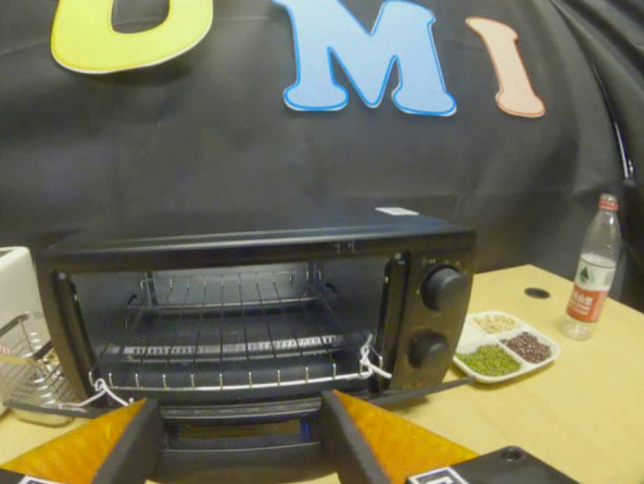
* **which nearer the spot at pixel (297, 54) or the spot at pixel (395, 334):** the spot at pixel (395, 334)
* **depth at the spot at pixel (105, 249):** 8.2 inches
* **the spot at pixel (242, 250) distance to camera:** 9.1 inches
